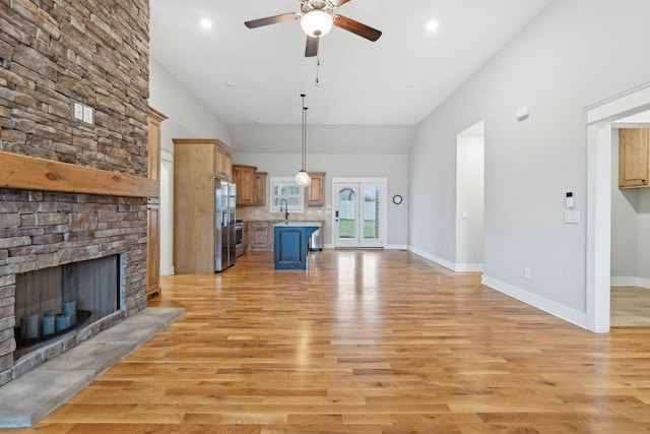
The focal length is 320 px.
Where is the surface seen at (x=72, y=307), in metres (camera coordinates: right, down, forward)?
(-2.08, 0.75, 2.63)

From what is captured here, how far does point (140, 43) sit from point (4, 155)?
2215 millimetres

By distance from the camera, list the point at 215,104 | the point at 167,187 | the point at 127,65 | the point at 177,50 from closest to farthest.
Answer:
1. the point at 127,65
2. the point at 177,50
3. the point at 167,187
4. the point at 215,104

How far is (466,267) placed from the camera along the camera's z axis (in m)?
6.09

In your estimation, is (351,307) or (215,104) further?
(215,104)

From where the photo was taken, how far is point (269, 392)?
78.3 inches

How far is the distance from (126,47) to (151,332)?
2.74 meters

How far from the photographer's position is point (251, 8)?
3639 millimetres

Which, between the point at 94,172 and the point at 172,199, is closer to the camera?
the point at 94,172

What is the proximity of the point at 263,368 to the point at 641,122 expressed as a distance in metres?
4.13

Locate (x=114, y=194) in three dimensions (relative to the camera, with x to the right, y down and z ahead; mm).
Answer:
(-1869, -198, 2834)

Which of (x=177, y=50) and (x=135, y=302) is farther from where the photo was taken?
(x=177, y=50)

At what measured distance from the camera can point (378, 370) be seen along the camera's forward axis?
228 cm

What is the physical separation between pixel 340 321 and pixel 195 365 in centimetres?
146

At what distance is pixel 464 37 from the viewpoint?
13.8 feet

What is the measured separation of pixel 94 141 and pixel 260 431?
2.61m

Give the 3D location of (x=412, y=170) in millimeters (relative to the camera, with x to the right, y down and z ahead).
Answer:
(2569, -1366, 9344)

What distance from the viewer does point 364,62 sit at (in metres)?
4.96

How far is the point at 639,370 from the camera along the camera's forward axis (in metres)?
2.30

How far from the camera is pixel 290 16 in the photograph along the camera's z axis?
10.3 feet

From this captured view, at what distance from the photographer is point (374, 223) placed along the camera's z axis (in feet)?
33.1

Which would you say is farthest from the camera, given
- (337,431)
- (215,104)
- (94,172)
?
(215,104)

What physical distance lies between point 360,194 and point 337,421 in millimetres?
8595
